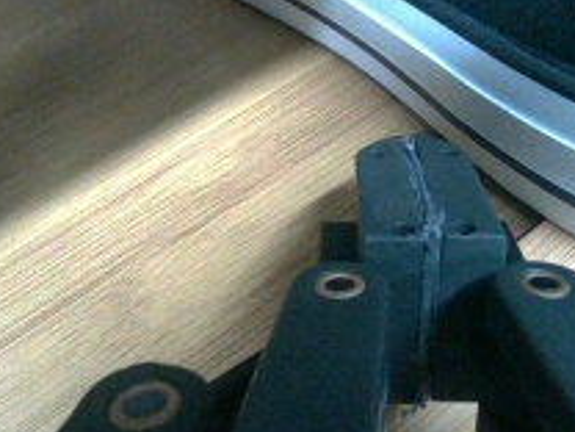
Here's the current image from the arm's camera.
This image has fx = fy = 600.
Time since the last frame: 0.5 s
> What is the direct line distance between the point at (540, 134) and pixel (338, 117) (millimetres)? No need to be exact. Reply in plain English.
A straight line from the point at (540, 134) to pixel (338, 117) would be 44 mm long.
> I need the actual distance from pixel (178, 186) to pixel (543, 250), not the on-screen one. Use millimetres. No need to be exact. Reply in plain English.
Pixel (543, 250) lies at a distance from pixel (178, 186) of about 72 mm.
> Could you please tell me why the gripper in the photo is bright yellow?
The gripper is actually dark, close to black, rather than bright yellow.
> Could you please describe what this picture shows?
A dark gripper with ring-shaped metal fittings reaches over a light wood-grain surface, with a curved silver-grey object with a dark stripe at the upper right.
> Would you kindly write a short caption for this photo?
A robot gripper's view over a wood-grain surface beside a curved, silvery edge.
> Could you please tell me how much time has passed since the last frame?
0.5 s
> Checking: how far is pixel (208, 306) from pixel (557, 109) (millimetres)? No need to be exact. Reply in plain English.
The segment joining pixel (208, 306) and pixel (557, 109) has a length of 72 mm.
